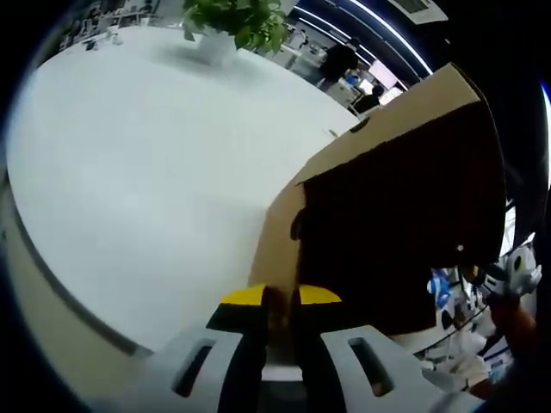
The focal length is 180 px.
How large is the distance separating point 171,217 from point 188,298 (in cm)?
8.5

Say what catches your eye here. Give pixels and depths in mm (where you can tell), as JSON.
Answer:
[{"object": "round white worktop", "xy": [146, 163], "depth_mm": 175}, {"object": "green potted plant", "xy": [232, 21]}]

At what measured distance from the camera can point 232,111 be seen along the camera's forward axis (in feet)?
1.058

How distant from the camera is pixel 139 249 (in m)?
0.129

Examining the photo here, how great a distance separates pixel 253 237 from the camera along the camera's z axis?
20.5cm

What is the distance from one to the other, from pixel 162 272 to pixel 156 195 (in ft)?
0.276

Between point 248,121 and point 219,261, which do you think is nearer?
point 219,261

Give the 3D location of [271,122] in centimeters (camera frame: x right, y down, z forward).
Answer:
(-2.4, -18.2, 37.2)

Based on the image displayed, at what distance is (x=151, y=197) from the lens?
0.526 feet

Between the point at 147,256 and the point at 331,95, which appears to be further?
the point at 331,95

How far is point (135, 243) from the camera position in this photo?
5.07 inches

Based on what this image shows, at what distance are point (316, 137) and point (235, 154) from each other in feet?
0.877

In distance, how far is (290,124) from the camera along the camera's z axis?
41.4 cm

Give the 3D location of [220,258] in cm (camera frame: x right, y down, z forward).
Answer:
(-6.3, 5.5, 17.2)

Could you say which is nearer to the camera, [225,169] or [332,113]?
[225,169]

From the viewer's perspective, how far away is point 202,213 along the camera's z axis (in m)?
0.186

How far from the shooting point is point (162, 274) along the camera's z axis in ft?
0.430

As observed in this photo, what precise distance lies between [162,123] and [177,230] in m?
0.181
